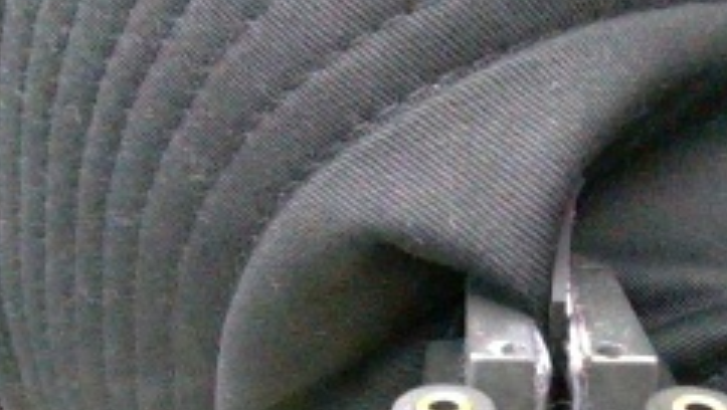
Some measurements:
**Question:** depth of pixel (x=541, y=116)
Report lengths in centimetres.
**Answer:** 7.8 centimetres.

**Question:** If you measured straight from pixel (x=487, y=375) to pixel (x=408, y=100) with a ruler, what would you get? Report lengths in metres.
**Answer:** 0.035 metres.

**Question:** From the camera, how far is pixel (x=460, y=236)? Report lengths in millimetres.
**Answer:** 79 millimetres.

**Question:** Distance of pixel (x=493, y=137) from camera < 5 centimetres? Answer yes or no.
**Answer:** No.

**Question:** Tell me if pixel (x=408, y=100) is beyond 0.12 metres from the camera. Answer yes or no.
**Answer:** No.

